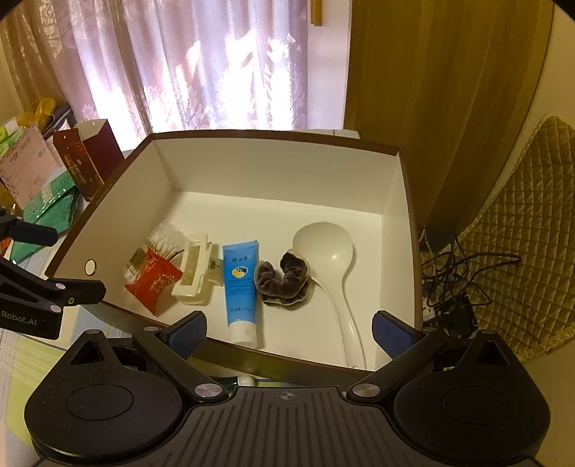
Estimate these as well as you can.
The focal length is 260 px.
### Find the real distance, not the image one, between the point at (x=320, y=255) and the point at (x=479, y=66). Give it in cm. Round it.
roughly 54 cm

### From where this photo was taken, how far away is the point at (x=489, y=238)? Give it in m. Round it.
roughly 0.57 m

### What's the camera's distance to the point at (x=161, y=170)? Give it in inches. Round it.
roughly 15 in

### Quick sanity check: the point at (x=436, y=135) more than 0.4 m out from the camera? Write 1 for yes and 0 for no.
1

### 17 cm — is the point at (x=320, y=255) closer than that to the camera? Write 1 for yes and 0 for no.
0

